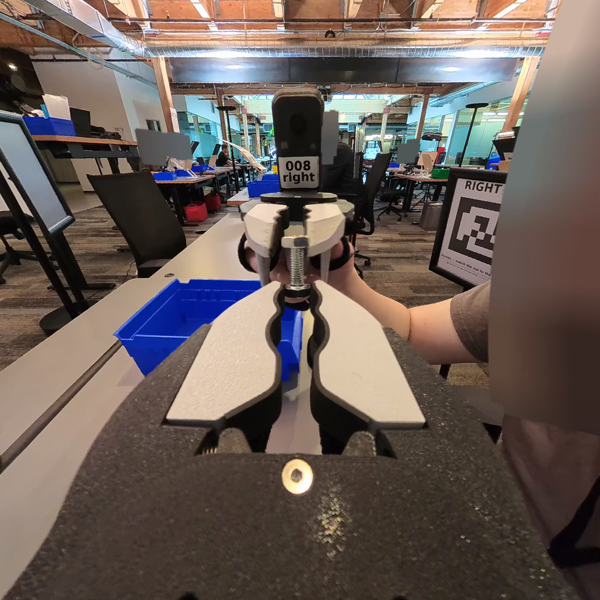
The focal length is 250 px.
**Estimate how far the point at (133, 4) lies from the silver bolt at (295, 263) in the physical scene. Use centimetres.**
approx. 681.1 cm

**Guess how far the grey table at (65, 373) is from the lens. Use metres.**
approx. 0.461 m

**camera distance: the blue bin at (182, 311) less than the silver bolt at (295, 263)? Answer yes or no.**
no

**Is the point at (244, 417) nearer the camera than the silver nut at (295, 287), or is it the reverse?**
the point at (244, 417)

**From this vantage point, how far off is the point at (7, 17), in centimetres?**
approx. 347.1 cm

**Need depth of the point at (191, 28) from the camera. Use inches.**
approx. 174.7 in

